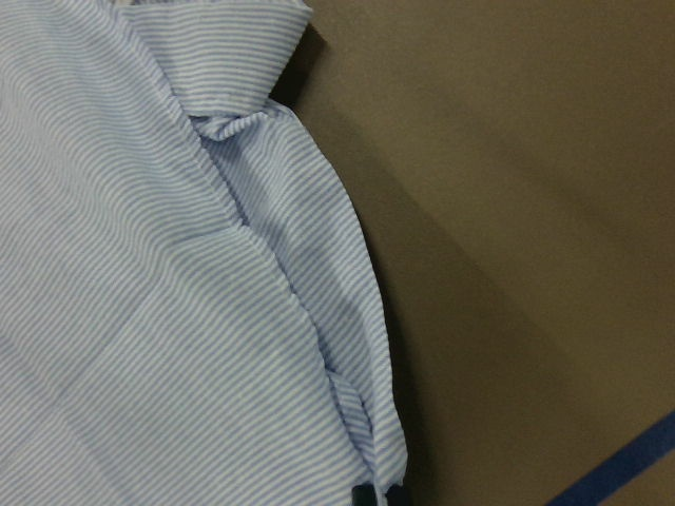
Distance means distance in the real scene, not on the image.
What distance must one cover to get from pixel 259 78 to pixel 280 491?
0.152 metres

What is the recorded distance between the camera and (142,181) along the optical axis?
195 mm

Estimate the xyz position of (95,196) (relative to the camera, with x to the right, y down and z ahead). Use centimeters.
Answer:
(-10.0, -2.3, 20.0)

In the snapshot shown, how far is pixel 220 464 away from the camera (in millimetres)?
173

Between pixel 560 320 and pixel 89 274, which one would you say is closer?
pixel 560 320

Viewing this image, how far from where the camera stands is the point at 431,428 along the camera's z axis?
0.603 ft

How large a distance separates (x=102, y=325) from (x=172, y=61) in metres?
0.111

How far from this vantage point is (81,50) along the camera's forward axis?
0.213 metres

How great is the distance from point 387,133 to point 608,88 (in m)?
0.080

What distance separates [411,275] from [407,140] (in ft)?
0.172

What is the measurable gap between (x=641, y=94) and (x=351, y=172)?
10.7 cm

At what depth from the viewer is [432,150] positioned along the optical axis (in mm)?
187

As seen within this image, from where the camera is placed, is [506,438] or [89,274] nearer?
[506,438]

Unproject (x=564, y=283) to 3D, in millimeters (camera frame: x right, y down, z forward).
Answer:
(81, 11, 175)

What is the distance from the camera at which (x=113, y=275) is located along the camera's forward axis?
0.197 meters

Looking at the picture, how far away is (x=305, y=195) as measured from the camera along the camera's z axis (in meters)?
0.187

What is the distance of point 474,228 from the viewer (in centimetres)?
18.3

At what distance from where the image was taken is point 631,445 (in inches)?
6.63

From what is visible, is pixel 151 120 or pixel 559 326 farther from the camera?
pixel 151 120

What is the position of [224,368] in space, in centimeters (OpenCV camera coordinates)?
(-4.1, 4.2, 17.5)

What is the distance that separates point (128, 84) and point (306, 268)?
11.0 centimetres
